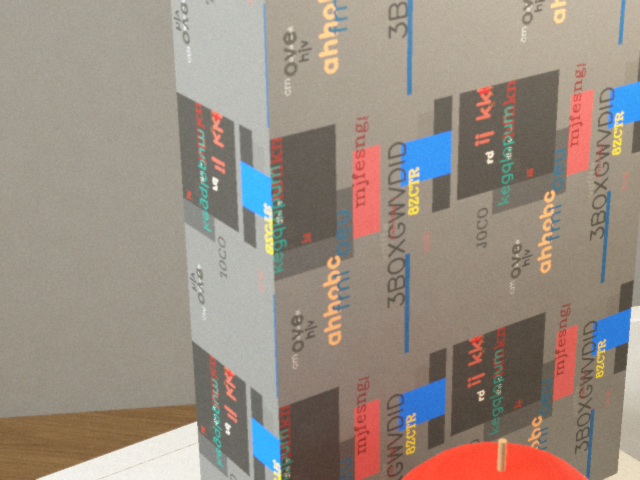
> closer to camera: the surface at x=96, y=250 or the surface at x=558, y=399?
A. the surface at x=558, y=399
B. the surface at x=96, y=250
A
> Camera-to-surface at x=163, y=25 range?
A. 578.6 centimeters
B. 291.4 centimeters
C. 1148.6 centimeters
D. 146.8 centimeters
B
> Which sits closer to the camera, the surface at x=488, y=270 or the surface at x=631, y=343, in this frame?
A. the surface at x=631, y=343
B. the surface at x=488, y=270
B
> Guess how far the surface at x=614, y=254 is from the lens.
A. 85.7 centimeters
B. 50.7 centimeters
B
